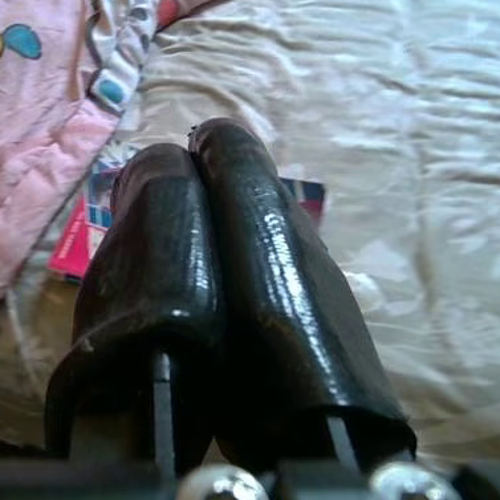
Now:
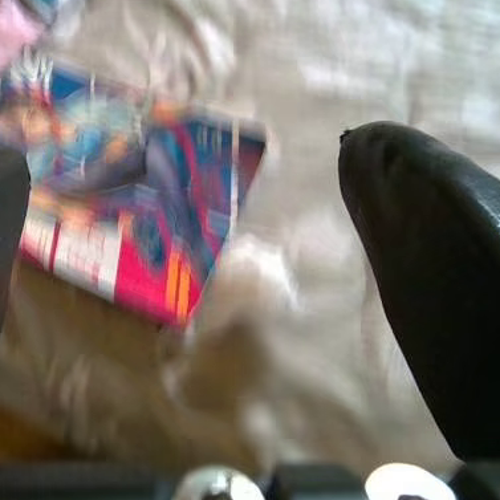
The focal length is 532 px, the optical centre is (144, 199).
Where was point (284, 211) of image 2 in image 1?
[348, 246]
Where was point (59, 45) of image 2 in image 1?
[129, 136]
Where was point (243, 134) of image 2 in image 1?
[305, 189]
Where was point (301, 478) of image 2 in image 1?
on the gripper
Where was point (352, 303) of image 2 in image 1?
[420, 310]
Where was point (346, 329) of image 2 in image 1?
[422, 330]
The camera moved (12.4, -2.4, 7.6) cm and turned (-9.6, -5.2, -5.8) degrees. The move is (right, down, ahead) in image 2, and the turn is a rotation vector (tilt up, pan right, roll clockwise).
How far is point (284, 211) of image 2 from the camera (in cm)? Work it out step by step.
Same point in image 1: (348, 246)
Lens distortion: small
With the camera's turn undone = (348, 246) rotated by (9.6, 5.2, 5.8) degrees = (403, 180)
Disparity in x = 403 - 284 = 119 px
Pixels from centre = 403 - 144 = 259 px
Depth = (focal length * move right - pixels from centre * move ahead) / disparity = (532 * 12.4 - 259 * 7.6) / 119 = (6596.8 - 1968.4) / 119 = 4628.4 / 119 = 38.9 cm
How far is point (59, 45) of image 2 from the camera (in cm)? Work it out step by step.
Same point in image 1: (129, 136)
Lens distortion: small
With the camera's turn undone = (129, 136) rotated by (9.6, 5.2, 5.8) degrees = (189, 44)
Disparity in x = 189 - 59 = 130 px
Pixels from centre = 189 - 144 = 45 px
Depth = (focal length * move right - pixels from centre * move ahead) / disparity = (532 * 12.4 - 45 * 7.6) / 130 = (6596.8 - 342) / 130 = 6254.8 / 130 = 48.1 cm
